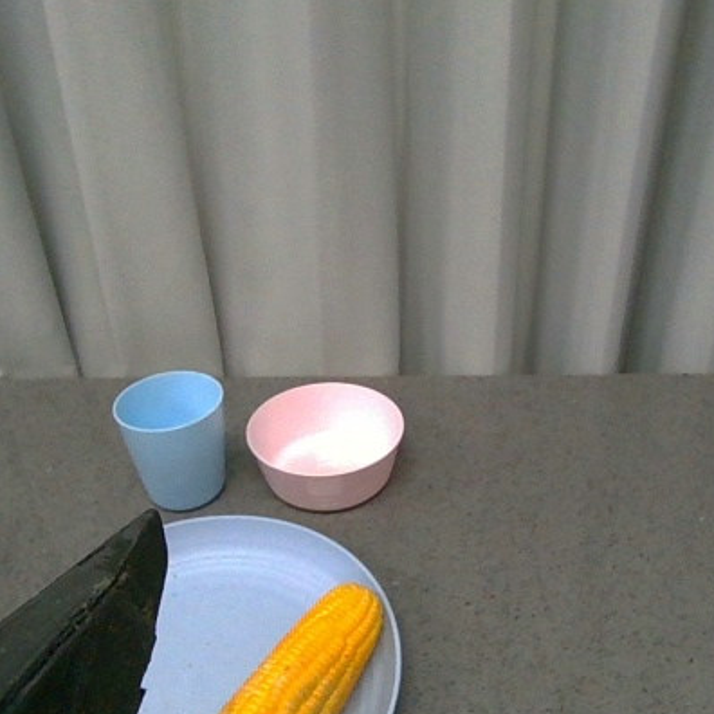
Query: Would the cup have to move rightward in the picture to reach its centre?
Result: Yes
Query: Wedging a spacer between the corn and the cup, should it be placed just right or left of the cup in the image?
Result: Right
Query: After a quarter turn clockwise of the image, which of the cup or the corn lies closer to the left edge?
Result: The corn
